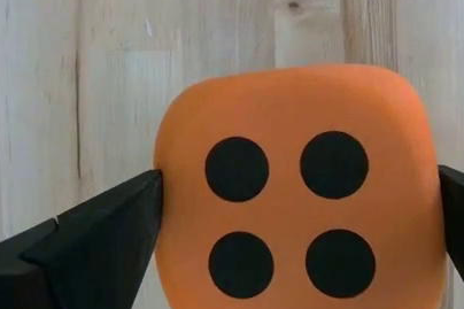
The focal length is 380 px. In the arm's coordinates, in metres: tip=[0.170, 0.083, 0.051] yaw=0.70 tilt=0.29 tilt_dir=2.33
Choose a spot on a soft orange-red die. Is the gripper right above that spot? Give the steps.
Soft orange-red die: pixel (300, 246)
Going straight down, the gripper lands at: (305, 188)
Gap right in the picture ~ -0.003 m
Gap up in the picture ~ -0.009 m
Picture right, in the arm's axes = (cos(yaw), sin(yaw)) = (cos(0.70), sin(0.70)) = (0.765, 0.644)
Picture up, in the arm's axes = (-sin(yaw), cos(yaw)) = (-0.644, 0.765)
Move = gap right * picture right + gap up * picture up = -0.003 * (0.765, 0.644) + (-0.009) * (-0.644, 0.765) = (0.004, -0.009) m
Goal = tip + move = (0.170, 0.083) + (0.004, -0.009) = (0.174, 0.074) m
Distance to move = sqrt(0.004**2 + (-0.009)**2) = 0.010 m
Lined up (within 0.02 m)? 0.010 < 0.02, so yes
